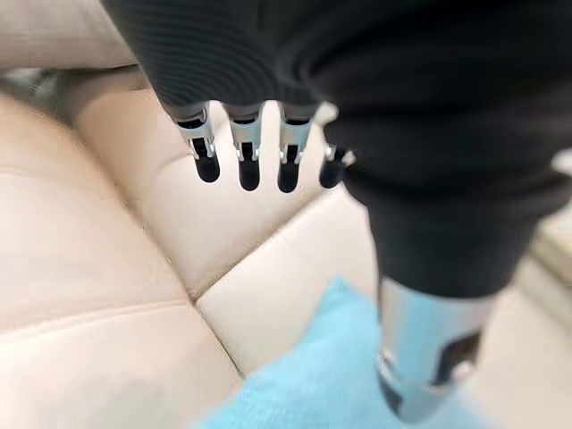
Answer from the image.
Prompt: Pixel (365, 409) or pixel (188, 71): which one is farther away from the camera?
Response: pixel (365, 409)

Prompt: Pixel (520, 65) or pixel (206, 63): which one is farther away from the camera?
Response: pixel (206, 63)

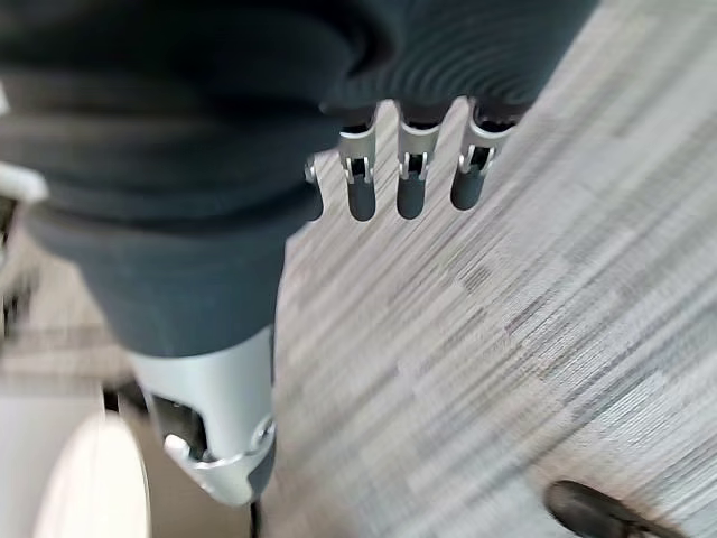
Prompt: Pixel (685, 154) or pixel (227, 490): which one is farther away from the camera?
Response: pixel (685, 154)

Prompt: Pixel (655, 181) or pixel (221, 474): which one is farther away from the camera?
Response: pixel (655, 181)

